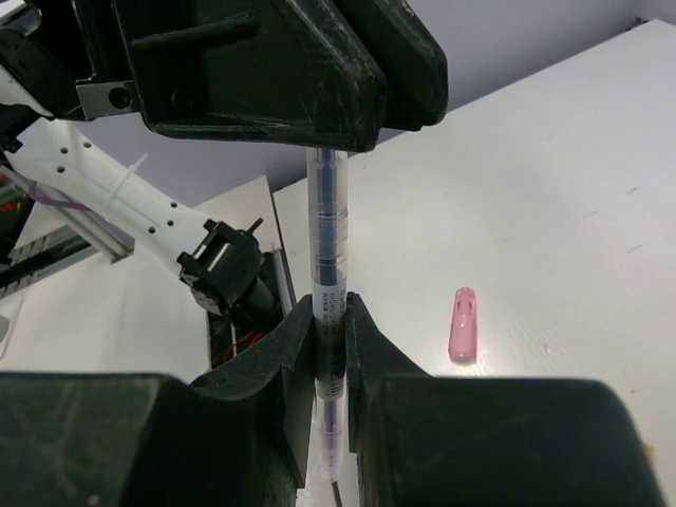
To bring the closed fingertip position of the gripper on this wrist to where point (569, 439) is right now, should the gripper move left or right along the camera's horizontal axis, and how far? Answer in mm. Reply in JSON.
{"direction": "right", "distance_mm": 22}

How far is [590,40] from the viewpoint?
736mm

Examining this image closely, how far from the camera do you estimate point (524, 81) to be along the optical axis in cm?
68.5

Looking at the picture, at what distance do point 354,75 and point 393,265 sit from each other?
0.470 m

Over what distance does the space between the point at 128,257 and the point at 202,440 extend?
78.9 cm

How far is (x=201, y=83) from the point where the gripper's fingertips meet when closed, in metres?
0.082

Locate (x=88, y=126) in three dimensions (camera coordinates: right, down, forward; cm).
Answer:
(-39.3, -18.8, 62.2)

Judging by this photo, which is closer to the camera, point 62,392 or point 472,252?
point 62,392

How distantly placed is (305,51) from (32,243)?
1075mm

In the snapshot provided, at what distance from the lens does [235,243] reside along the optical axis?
17.71 inches

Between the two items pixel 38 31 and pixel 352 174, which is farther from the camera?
pixel 352 174

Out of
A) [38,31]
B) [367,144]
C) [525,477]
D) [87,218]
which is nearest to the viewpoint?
[525,477]

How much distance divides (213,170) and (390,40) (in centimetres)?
69.7

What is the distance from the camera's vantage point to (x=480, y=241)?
1.685 feet

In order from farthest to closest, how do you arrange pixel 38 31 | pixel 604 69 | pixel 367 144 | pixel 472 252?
pixel 604 69 → pixel 472 252 → pixel 38 31 → pixel 367 144

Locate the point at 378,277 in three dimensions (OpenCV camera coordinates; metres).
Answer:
(0.040, 0.034, 0.531)

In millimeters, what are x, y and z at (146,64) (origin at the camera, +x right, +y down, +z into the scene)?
(-51, -47, 103)

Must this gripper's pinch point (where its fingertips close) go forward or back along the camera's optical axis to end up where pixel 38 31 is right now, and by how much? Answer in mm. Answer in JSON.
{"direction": "forward", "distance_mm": 48}

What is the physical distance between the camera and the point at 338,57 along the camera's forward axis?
72mm

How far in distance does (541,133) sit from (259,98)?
601 mm

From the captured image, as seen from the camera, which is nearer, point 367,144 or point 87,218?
point 367,144

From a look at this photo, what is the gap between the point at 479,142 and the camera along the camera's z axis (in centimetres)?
62.8

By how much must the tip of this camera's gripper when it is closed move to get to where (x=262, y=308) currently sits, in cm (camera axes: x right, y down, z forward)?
(-9.8, 5.3, 36.0)

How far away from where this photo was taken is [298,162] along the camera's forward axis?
2.464ft

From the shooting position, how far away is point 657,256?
42.7 cm

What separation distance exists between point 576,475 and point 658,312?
1.516 ft

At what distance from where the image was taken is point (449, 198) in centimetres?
57.6
